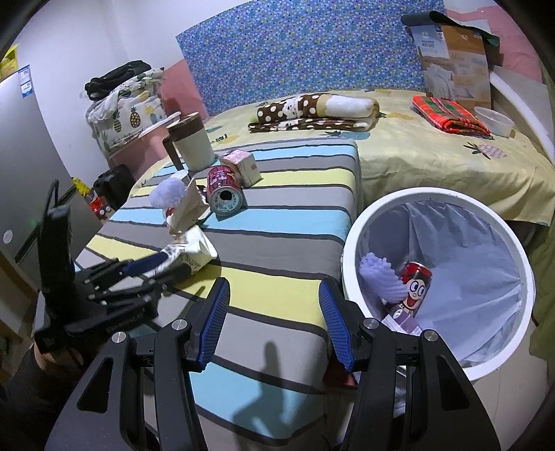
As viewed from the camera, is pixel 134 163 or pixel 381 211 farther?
pixel 134 163

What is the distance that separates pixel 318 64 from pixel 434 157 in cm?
108.0

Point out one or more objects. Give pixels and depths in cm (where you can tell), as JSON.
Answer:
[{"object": "yellow pineapple sheet", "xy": [433, 163], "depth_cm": 41.5}, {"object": "red cartoon can", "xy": [414, 288], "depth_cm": 25.2}, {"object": "white foam net", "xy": [380, 277]}, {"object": "white trash bin", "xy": [520, 277]}]

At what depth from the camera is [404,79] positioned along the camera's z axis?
2.978 ft

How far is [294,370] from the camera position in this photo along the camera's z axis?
14.0 centimetres

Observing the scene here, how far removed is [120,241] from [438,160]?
774mm

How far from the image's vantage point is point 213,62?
1174mm

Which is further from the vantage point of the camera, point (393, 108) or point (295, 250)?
point (393, 108)

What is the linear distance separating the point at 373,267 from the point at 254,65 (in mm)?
1521

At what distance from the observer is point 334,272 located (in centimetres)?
20.0

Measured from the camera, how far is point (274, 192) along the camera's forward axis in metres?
0.325

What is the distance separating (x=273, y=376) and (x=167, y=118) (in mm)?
1434

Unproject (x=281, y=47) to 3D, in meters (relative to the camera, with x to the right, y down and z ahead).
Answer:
(0.067, -1.195, 1.008)

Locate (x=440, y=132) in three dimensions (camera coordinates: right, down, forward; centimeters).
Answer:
(57.6, -33.5, 49.7)

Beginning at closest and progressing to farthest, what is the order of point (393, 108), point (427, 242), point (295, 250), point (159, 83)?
point (295, 250) < point (427, 242) < point (393, 108) < point (159, 83)

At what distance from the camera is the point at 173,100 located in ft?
4.744

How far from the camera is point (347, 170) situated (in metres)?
0.320

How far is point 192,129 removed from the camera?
0.426 metres
